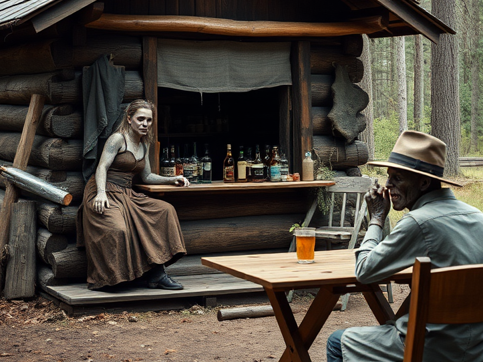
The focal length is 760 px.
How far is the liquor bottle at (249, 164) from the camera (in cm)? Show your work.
Edge pixels: (248, 147), (250, 181)
Physical span: about 38.4 cm
Apparent span = sqrt((250 - 248)^2 + (181 - 147)^2) = 34 px
Distance from the camera = focal length * physical span / apparent span = 760 * 38.4 / 34 = 858.4 cm
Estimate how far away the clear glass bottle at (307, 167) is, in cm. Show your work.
Edge pixels: (307, 151), (307, 180)
Physical span: about 32.0 cm
Apparent span = 180 - 151 = 29 px
Distance from the camera = focal length * physical span / apparent span = 760 * 32.0 / 29 = 838.6 cm
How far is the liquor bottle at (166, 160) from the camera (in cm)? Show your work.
Edge pixels: (167, 147), (167, 176)
Physical span: about 31.4 cm
Apparent span = 176 - 147 = 29 px
Distance from the camera = focal length * physical span / apparent span = 760 * 31.4 / 29 = 822.9 cm
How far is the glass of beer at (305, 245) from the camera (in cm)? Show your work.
Edge pixels: (304, 227), (304, 263)
Physical span: about 21.5 cm
Apparent span = 263 - 227 = 36 px
Distance from the camera = focal length * physical span / apparent span = 760 * 21.5 / 36 = 453.9 cm
